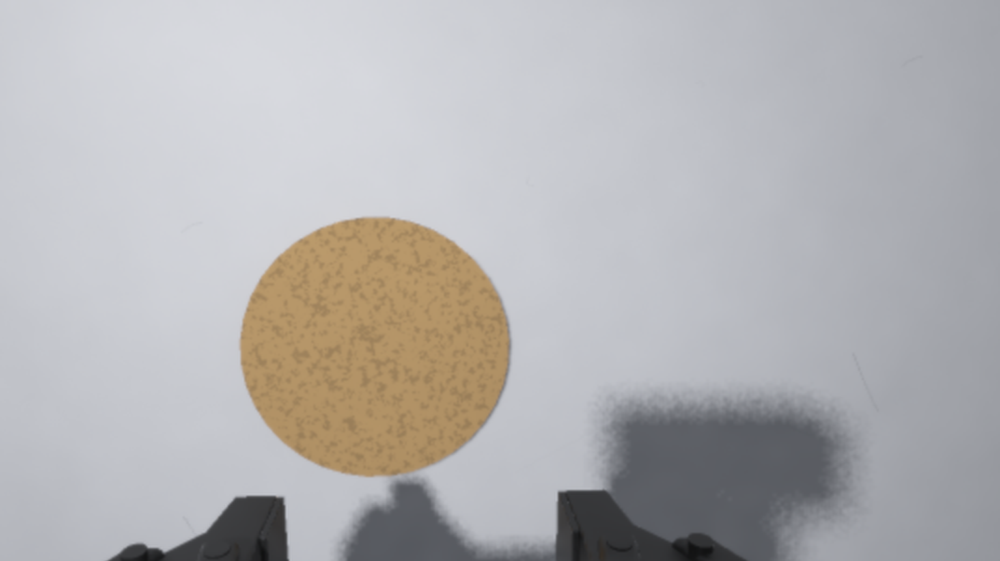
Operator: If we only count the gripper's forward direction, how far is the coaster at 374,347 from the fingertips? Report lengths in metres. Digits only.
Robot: 0.097
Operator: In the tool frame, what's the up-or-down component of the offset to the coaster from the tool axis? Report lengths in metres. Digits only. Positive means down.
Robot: -0.012
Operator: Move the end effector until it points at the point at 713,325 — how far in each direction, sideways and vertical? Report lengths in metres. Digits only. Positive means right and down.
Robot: [+0.112, -0.017]
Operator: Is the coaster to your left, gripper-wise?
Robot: yep
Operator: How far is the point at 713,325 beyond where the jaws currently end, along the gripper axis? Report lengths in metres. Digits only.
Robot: 0.109
